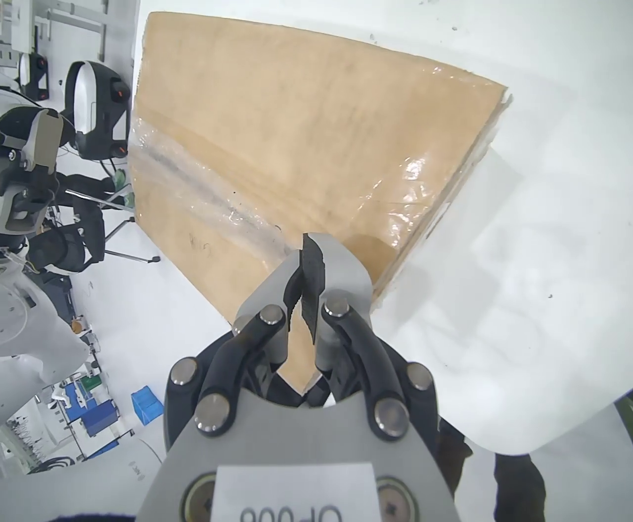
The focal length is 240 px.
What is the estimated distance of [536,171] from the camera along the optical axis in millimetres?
193

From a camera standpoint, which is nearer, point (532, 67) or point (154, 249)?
point (532, 67)

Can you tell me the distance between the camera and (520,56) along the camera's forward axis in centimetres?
17.8

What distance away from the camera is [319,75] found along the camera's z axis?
4.69 inches

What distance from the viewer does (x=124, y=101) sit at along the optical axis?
1.670 metres

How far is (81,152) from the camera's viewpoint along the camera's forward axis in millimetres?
1523

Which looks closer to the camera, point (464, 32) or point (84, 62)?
point (464, 32)

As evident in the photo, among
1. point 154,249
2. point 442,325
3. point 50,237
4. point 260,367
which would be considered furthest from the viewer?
point 154,249

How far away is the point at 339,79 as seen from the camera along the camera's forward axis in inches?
4.49

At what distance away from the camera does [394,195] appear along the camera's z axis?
0.373 feet

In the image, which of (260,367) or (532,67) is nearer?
(260,367)

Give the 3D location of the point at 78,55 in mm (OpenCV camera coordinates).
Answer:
(-2138, -1854, 1982)

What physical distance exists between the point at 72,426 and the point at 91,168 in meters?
4.620

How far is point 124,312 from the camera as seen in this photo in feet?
9.121

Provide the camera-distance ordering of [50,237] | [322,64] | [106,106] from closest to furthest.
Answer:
[322,64] < [50,237] < [106,106]

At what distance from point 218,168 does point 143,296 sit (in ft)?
8.984

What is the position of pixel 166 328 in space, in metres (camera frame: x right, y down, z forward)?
(-1.335, 0.720, 2.220)

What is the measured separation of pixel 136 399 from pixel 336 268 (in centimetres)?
402.2

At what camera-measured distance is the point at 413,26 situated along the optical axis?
0.217 m

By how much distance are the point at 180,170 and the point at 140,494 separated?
513mm

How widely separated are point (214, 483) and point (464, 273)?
27.6 cm

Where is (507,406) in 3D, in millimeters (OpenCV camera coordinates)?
(226, 173, 247)

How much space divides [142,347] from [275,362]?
3395mm
